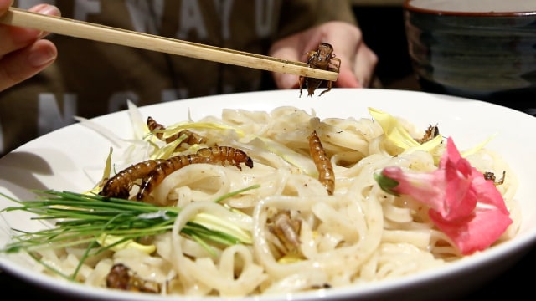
The direct distance between the edible flower at pixel 455,200 and the mealworm larva at pixel 192,160 works out to 3.9 inches.
Tip to tip, the edible flower at pixel 455,200 measures about 1.7 inches.
